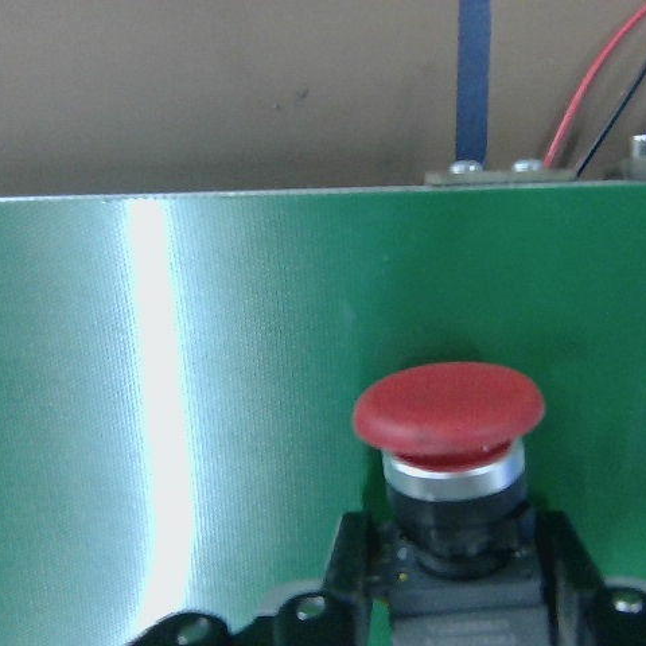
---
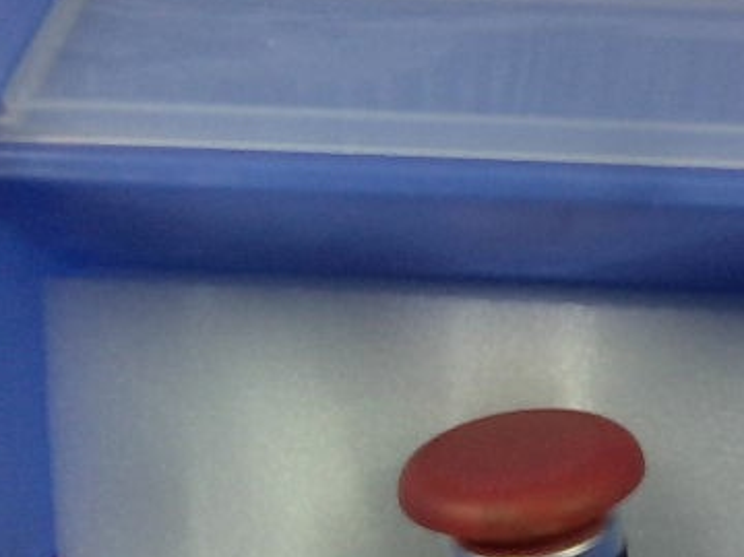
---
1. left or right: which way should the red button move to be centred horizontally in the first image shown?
Left.
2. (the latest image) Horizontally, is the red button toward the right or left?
Right.
